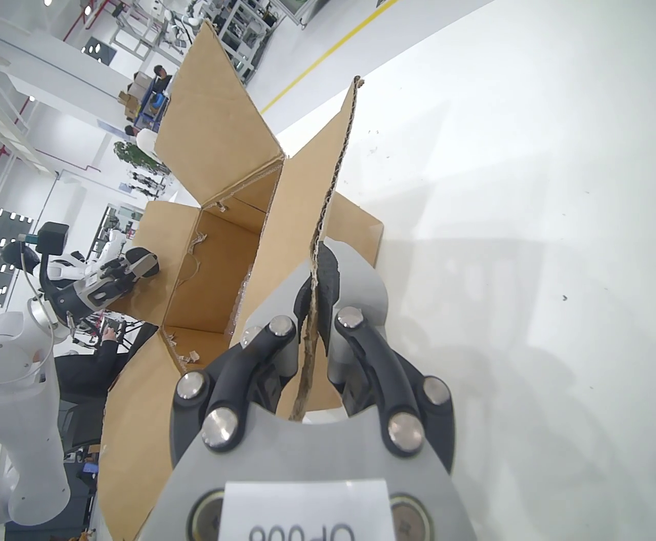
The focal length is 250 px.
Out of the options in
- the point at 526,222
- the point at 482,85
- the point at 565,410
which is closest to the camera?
the point at 565,410

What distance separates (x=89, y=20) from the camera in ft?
14.236

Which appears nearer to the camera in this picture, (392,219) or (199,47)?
(199,47)

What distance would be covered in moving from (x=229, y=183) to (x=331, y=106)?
1.051ft

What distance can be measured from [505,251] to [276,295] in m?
0.208

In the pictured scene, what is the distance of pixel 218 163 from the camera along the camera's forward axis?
1.044 feet

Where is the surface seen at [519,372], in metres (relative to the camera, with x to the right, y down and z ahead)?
(0.150, 0.083, 0.174)

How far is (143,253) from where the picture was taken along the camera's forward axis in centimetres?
42.4

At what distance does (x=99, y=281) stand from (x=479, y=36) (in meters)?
0.629

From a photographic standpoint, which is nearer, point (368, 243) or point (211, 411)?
point (211, 411)

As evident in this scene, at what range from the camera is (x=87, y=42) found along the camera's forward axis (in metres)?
4.484

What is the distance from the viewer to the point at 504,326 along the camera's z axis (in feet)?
0.625

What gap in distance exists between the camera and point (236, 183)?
329 millimetres

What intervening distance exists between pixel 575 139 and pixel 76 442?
2.110 metres

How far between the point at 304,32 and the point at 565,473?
4.025m

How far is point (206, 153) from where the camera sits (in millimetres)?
318

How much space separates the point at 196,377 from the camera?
6.9 cm

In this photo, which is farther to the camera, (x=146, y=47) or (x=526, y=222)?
(x=146, y=47)

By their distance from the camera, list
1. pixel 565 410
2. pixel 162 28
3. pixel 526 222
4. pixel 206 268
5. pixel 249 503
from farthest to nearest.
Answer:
pixel 162 28, pixel 206 268, pixel 526 222, pixel 565 410, pixel 249 503

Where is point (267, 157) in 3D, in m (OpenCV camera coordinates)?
(-0.058, -0.114, 0.267)

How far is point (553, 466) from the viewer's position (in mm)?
143

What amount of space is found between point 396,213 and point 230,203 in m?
0.249

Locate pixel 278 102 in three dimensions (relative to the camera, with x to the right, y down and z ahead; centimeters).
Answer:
(-47.9, -184.1, 277.8)
